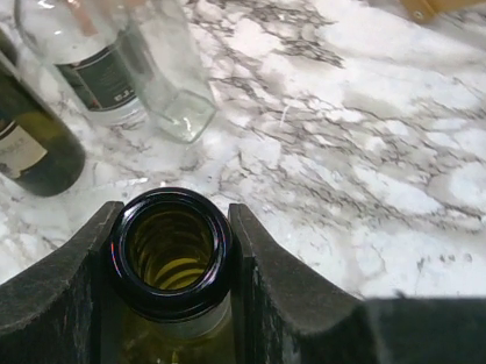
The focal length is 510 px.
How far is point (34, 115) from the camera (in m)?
0.421
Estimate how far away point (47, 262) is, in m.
0.100
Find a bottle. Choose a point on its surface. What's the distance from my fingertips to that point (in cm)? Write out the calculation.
Where the fingertips would meet: at (180, 214), depth ~ 14.9 cm
Bottle: at (172, 257), depth ~ 13.2 cm
Ahead = object depth - fingertip depth = 13.2 - 14.9 = -1.7 cm
Right of the fingertips ~ -0.1 cm
Down from the fingertips ~ 0.9 cm
Distance = sqrt(ahead**2 + right**2 + down**2) = sqrt((-1.7)**2 + (-0.1)**2 + 0.9**2) = 1.9 cm
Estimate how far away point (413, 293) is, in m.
0.391
